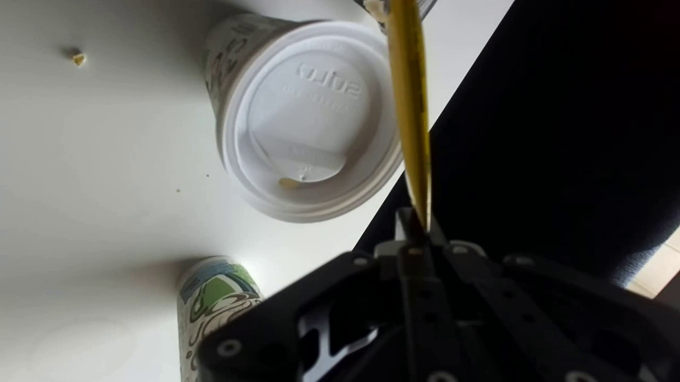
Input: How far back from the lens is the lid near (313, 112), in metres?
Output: Around 0.178 m.
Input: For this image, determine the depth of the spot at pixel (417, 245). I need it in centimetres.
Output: Around 13.1 cm.
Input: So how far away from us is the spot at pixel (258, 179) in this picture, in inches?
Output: Around 6.8 in.
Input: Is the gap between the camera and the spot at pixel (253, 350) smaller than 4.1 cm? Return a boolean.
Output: False
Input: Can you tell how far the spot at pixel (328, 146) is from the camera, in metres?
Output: Around 0.191 m.
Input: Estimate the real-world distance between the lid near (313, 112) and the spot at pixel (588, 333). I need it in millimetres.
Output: Around 132 mm.
